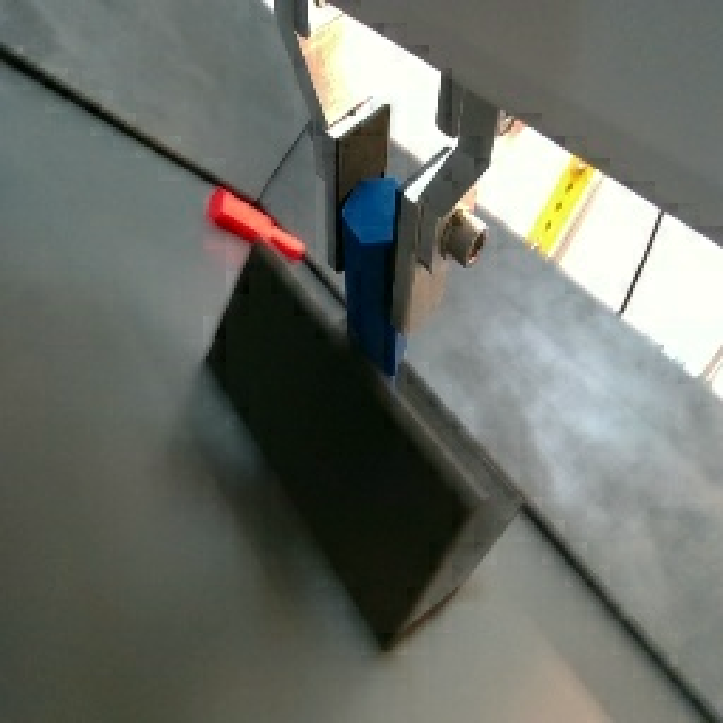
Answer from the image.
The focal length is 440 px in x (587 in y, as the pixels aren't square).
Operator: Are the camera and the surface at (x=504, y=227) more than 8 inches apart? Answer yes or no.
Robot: Yes
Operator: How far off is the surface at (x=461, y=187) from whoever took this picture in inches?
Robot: 4.1 inches
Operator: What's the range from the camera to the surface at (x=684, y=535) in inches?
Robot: 12.6 inches
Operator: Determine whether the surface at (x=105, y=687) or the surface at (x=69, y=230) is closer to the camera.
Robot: The surface at (x=105, y=687)
